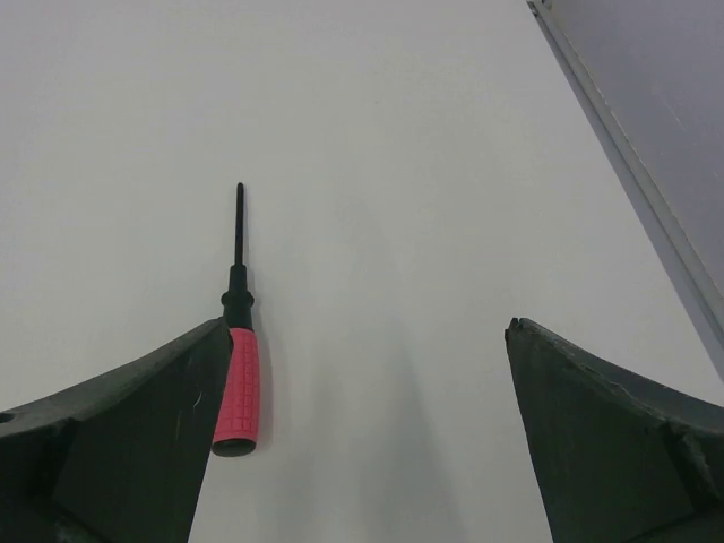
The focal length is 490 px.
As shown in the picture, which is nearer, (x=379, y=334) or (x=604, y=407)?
(x=604, y=407)

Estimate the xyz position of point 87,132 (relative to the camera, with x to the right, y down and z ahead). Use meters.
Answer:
(-0.172, -0.087, 0.309)

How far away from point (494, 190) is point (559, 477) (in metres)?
0.254

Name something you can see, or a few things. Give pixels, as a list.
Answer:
- screwdriver [238,375]

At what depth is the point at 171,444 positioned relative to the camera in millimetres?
107

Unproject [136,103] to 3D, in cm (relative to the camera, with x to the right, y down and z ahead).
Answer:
(-15.1, -11.3, 33.0)

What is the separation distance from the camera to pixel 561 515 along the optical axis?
107mm

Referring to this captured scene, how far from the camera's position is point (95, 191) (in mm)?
287

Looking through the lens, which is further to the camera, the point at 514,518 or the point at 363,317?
the point at 363,317

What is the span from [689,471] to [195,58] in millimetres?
389

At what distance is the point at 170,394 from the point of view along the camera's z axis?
0.349 feet

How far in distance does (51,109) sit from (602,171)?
0.383 meters

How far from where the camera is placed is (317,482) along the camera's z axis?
219mm

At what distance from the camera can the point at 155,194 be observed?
0.293 metres

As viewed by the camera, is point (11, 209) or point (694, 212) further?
point (694, 212)

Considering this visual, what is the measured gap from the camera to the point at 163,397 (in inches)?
4.06

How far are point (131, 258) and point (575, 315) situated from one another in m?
0.256

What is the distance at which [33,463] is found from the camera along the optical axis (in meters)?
0.065
